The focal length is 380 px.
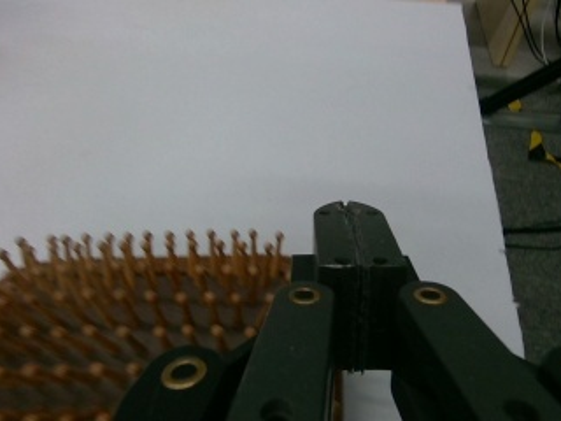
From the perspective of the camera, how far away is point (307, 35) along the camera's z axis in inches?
11.07

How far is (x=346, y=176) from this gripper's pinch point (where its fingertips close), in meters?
0.084

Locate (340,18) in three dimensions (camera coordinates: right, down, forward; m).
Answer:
(0.048, -0.152, 0.298)

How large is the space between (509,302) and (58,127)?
0.815 ft

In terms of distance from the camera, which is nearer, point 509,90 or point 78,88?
point 78,88

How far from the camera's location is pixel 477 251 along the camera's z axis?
158mm

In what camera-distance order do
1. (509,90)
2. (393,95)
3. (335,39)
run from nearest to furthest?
(393,95), (335,39), (509,90)

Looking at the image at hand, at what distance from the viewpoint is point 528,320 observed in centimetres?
86.4

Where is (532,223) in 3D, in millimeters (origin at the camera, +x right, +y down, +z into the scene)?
(715, 37, 1020)

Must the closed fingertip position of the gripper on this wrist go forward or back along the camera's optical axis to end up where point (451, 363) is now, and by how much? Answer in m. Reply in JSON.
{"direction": "back", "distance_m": 0.060}

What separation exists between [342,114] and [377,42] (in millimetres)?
88

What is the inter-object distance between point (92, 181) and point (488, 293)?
19.1cm

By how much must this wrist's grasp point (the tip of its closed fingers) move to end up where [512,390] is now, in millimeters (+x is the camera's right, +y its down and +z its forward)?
(11, 16, -65)

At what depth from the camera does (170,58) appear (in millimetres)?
272

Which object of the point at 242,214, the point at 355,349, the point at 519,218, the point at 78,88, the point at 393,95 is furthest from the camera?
the point at 519,218

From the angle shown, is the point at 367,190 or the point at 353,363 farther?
the point at 367,190

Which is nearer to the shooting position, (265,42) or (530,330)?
(265,42)

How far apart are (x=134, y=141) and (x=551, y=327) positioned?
1011 mm

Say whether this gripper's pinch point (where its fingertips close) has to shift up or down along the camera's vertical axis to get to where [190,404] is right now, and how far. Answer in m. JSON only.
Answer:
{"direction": "down", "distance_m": 0.019}

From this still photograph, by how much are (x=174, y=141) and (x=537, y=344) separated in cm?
96.1

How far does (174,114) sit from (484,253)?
183 millimetres

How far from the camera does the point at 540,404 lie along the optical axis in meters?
0.044

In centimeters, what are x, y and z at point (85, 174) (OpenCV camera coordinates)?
(-9.9, -1.8, 20.3)

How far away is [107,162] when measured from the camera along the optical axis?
20.8cm

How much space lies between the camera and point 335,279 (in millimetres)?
73

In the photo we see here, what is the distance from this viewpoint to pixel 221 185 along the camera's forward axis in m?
0.192

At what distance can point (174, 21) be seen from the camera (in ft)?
1.008
